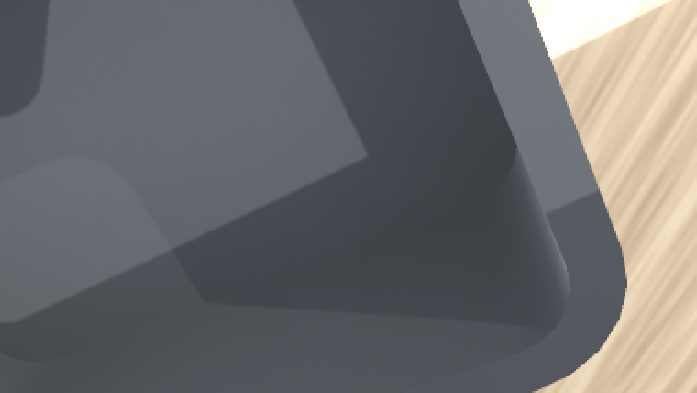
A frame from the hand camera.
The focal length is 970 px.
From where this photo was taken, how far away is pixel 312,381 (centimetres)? 14.0 centimeters
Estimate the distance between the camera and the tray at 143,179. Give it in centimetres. 16.1 centimeters
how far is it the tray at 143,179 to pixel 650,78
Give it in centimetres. 8.4 centimeters
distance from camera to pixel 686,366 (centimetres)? 18.4 centimeters
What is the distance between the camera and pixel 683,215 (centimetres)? 16.8 centimeters
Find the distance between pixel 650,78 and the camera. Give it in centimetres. 15.6 centimeters
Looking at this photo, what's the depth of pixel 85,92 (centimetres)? 15.3 centimeters
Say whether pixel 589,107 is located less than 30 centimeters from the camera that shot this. Yes
